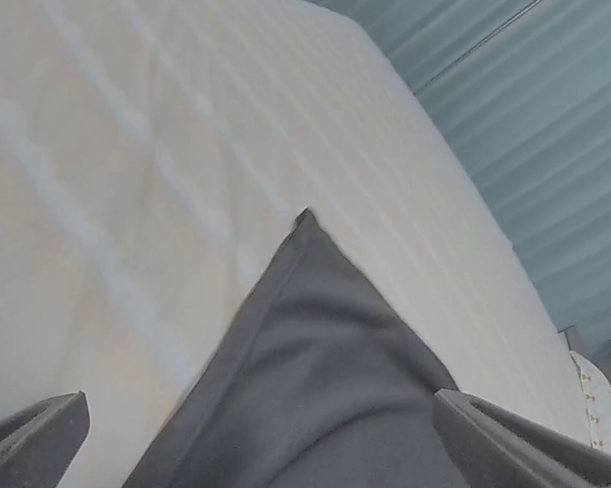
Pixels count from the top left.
I want the depth gap: how far behind point x=507, y=433 is point x=163, y=388? I need it in m. Answer: About 0.09 metres further away.
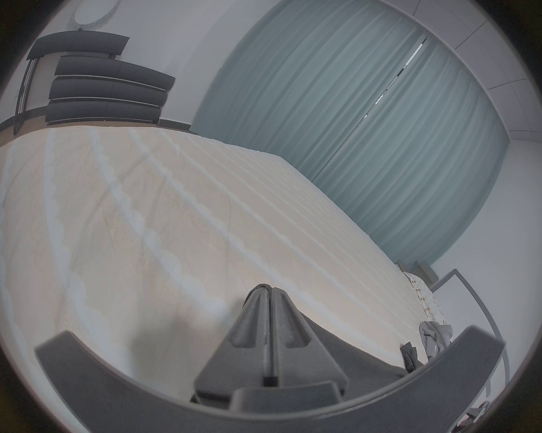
I want the depth gap: how far behind point x=279, y=206 is point x=158, y=119? I need it in m. Answer: About 0.91 metres further away.
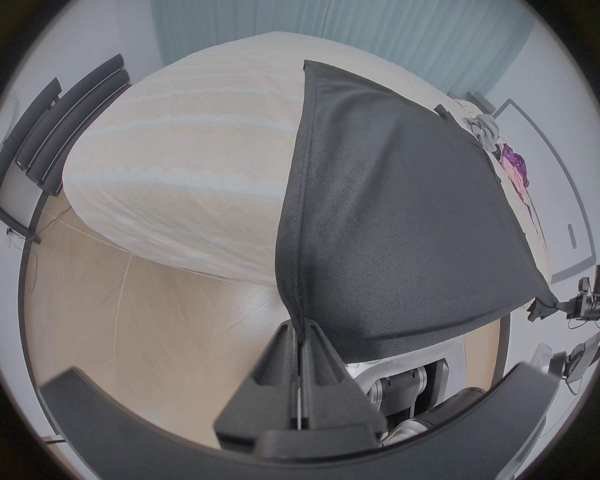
I want the depth gap: how far behind point x=201, y=187 is point x=182, y=224? I need it in m. Answer: About 0.03 metres further away.
